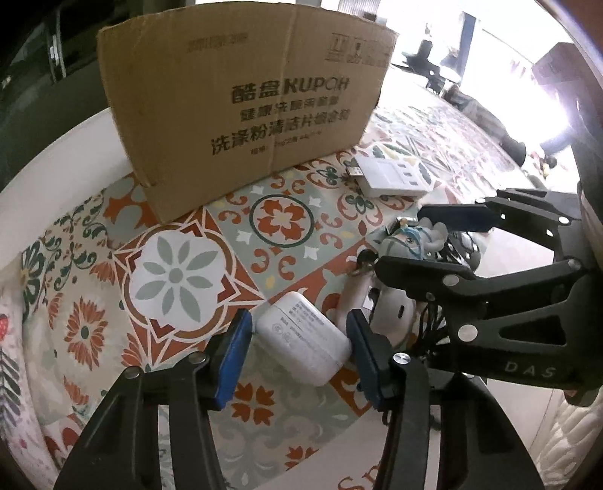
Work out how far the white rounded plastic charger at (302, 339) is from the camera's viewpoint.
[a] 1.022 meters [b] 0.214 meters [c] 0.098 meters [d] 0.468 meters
c
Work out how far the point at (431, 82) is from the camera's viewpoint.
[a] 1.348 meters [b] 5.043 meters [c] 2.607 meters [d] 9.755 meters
c
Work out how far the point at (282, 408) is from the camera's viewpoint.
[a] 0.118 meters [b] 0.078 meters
a
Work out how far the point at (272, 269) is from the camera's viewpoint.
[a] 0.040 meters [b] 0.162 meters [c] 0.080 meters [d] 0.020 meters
b
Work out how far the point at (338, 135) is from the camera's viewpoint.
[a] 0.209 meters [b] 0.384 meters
a
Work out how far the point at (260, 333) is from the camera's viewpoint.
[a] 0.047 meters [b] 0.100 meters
b
